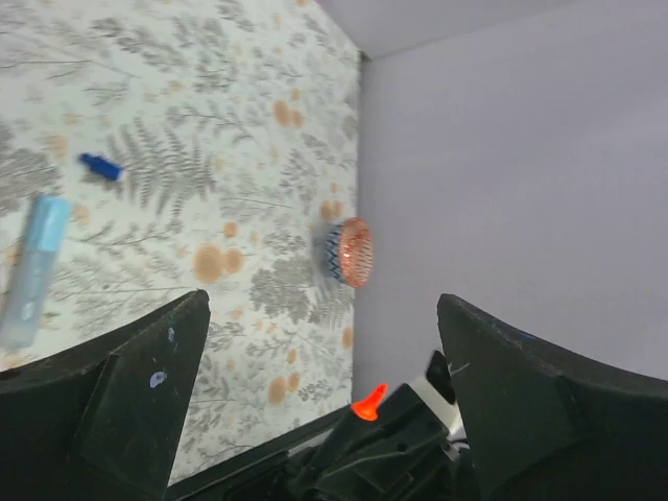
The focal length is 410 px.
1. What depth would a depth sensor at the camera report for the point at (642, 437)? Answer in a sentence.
The camera is separated from the point at (642, 437) by 54 mm.
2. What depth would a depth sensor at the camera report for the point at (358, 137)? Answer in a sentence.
The camera is separated from the point at (358, 137) by 826 mm.
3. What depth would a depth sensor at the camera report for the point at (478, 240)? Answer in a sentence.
The camera is separated from the point at (478, 240) by 728 mm.
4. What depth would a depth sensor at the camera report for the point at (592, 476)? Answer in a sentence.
The camera is separated from the point at (592, 476) by 66 mm.
